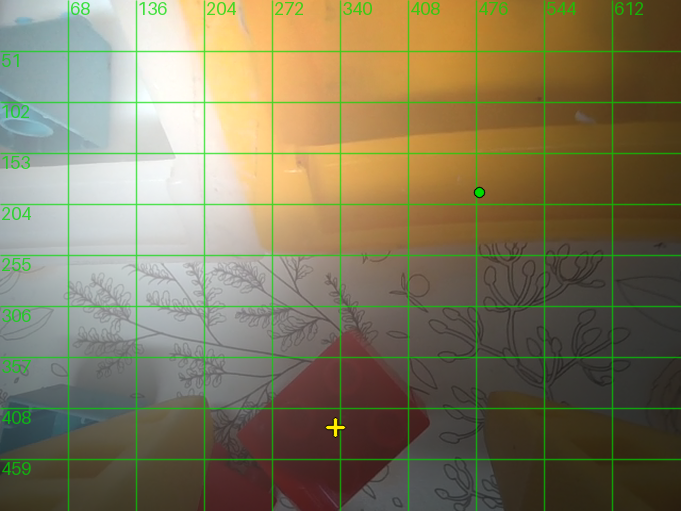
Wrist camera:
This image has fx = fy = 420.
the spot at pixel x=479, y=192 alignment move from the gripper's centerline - Right: 3 cm, up: 5 cm
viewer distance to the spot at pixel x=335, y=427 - 10 cm
